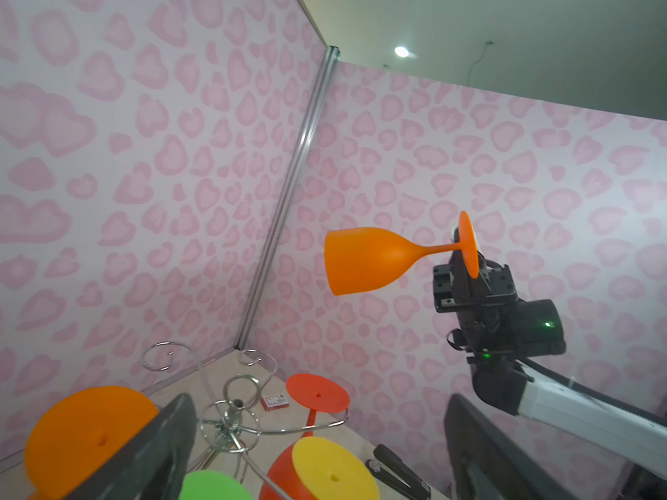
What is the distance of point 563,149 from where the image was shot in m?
0.70

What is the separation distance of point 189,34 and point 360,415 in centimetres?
96.6

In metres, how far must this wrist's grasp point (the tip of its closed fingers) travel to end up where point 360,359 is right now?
0.81

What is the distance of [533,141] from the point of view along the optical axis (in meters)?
0.72

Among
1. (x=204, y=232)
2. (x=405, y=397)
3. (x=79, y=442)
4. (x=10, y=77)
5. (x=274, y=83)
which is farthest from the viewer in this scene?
(x=405, y=397)

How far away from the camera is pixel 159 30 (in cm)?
43.8

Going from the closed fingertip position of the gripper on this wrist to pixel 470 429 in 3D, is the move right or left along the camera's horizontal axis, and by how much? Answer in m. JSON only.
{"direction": "right", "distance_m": 0.045}

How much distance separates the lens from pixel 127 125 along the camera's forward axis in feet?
1.45

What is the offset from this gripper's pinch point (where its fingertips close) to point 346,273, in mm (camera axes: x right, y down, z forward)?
(20, -25, 244)

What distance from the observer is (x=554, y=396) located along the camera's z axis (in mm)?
396

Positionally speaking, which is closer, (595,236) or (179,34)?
(179,34)

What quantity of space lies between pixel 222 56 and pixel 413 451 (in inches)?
40.68

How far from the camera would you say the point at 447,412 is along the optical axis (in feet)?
0.31

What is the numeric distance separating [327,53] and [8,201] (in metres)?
0.82

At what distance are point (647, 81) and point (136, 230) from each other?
3081mm

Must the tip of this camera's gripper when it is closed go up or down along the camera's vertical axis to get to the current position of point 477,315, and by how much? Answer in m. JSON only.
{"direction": "down", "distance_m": 0.034}

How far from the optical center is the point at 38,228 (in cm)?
37.6

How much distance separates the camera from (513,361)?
414 mm

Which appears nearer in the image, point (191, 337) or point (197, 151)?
point (197, 151)

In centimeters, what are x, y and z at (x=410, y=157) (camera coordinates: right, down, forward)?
(21.6, -24.4, 80.8)

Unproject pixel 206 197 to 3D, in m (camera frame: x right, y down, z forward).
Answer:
(-0.299, -0.115, 0.636)

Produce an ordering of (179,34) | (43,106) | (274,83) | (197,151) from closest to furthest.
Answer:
(43,106)
(179,34)
(197,151)
(274,83)

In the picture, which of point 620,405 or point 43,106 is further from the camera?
point 620,405

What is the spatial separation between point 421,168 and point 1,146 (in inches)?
32.16

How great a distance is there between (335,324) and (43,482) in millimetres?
757

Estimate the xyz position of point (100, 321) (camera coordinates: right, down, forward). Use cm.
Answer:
(-44.1, 12.7, 50.2)

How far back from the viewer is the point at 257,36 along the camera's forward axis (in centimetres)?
61.5
